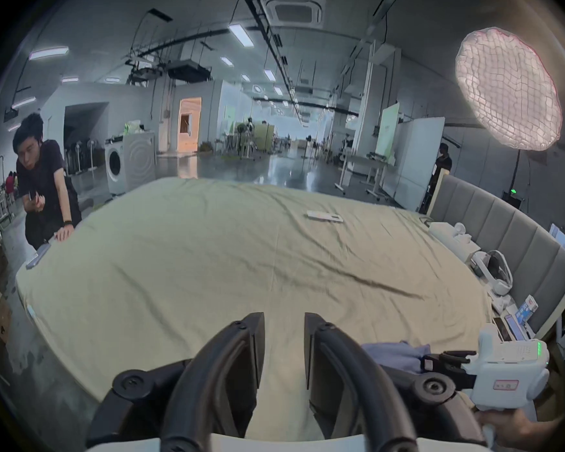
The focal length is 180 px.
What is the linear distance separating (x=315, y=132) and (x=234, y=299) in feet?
23.943

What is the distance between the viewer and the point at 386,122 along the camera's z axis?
3.550 m

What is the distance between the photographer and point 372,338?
0.272 m

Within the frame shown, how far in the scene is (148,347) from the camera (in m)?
0.197

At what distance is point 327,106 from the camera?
242.95 inches

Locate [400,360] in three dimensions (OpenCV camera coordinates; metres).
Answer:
(0.180, 0.204, 0.190)

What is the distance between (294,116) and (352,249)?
7.290m

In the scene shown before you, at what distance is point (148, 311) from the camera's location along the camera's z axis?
0.842 feet

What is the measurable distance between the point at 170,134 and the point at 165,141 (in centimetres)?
37.2

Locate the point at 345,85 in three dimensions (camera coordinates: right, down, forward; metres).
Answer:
(2.406, -5.609, 5.593)

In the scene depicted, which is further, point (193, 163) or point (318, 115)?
point (318, 115)

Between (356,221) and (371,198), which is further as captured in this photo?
(371,198)

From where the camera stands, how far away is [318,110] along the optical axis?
6.163 metres

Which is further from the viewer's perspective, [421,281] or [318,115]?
[318,115]

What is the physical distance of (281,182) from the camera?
3419mm

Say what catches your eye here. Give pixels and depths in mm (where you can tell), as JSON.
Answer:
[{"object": "person", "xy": [44, 188]}, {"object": "shirt", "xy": [396, 353], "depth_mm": 202}]

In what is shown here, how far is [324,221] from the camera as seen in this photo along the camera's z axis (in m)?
0.718

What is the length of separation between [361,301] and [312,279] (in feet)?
0.404
